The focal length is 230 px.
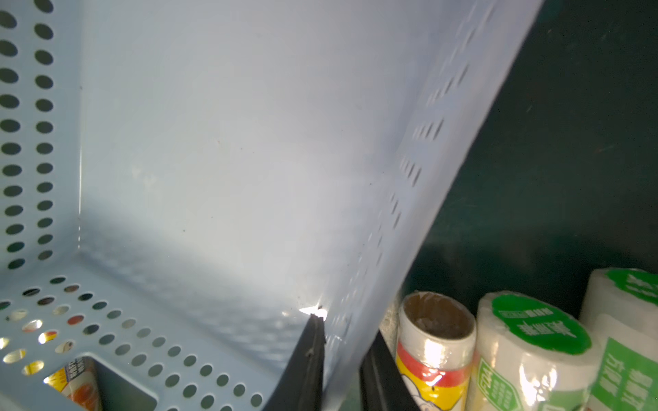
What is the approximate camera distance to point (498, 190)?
129 millimetres

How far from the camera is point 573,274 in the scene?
13.0cm

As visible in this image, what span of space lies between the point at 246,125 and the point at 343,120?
5.9 cm

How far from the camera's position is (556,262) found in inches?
5.14

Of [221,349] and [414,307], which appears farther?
[221,349]

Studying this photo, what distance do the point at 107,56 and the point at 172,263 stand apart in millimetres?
136

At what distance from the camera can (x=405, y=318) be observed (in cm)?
12.8

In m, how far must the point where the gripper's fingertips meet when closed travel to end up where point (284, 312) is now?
0.074

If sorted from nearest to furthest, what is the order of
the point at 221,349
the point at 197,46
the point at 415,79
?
the point at 415,79
the point at 197,46
the point at 221,349

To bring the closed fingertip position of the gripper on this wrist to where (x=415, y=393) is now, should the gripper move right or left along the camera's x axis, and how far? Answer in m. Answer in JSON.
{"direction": "right", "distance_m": 0.044}

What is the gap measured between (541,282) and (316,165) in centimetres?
14.6

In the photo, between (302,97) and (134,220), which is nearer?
(302,97)

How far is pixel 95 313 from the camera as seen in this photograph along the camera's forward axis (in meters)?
0.164

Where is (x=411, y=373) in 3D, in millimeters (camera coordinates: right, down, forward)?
(42, 87, 125)

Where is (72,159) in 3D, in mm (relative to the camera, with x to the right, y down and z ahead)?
(-193, -29, 170)

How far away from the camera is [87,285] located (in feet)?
0.576

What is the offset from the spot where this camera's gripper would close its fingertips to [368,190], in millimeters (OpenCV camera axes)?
(19, -57, 36)

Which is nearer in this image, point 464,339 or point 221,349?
point 464,339

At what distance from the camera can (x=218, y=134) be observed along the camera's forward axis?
144 mm

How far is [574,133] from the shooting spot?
116 millimetres

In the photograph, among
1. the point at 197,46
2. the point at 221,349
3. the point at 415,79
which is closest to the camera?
the point at 415,79

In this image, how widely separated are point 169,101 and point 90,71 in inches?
2.51

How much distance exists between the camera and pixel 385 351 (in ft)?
0.250

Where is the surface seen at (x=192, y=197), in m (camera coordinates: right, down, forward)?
(-0.096, -0.003, 0.157)

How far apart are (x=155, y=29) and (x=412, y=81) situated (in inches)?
6.11

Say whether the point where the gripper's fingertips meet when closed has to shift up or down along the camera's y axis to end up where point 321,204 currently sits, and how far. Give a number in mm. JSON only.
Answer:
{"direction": "up", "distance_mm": 49}

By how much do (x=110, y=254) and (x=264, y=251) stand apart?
0.138 meters
